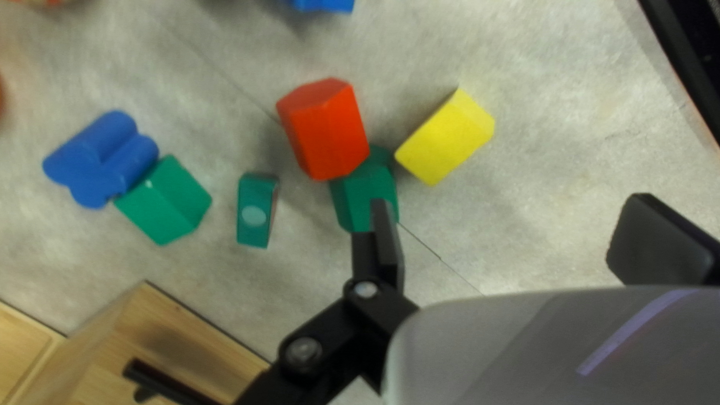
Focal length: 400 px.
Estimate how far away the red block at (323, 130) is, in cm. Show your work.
Real span ~ 5.1 cm
Opposite edges: (310, 83), (337, 177)
Span in the image = sqrt((337 - 310)**2 + (177 - 83)**2) = 98 px
Distance = focal length * real span / span in the image = 400 * 5.1 / 98 = 20.8 cm
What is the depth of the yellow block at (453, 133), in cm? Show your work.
Real span ~ 4.7 cm
Opposite edges: (413, 173), (481, 107)
Span in the image = sqrt((481 - 413)**2 + (173 - 107)**2) = 95 px
Distance = focal length * real span / span in the image = 400 * 4.7 / 95 = 19.8 cm
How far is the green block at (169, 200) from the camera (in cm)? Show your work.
Real span ~ 4.4 cm
Opposite edges: (140, 228), (194, 178)
Span in the image = sqrt((194 - 140)**2 + (228 - 178)**2) = 74 px
Distance = focal length * real span / span in the image = 400 * 4.4 / 74 = 23.8 cm
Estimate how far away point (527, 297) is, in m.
0.082
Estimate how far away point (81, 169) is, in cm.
21.9
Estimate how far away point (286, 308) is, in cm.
34.0
